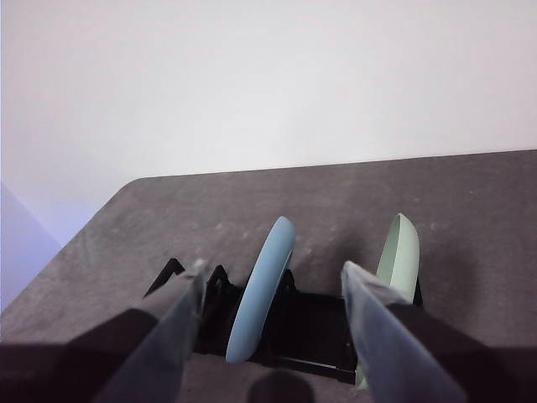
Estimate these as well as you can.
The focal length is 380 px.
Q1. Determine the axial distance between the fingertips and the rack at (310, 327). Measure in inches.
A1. 12.7 in.

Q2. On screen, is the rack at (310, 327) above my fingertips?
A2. No.

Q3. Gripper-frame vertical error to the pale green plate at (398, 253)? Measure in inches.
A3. 4.1 in down.

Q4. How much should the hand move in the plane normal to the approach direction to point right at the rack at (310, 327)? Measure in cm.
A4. 5.0 cm to the right; 29.2 cm down.

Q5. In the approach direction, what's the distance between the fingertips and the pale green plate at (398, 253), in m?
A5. 0.199 m.

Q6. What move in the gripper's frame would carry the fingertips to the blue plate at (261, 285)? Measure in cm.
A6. 1.4 cm to the left; 16.2 cm down; 23.2 cm forward.

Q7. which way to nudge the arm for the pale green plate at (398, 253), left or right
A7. Right.

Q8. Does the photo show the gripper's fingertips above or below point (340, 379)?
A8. Above.

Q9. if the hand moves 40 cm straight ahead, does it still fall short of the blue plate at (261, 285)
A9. No.

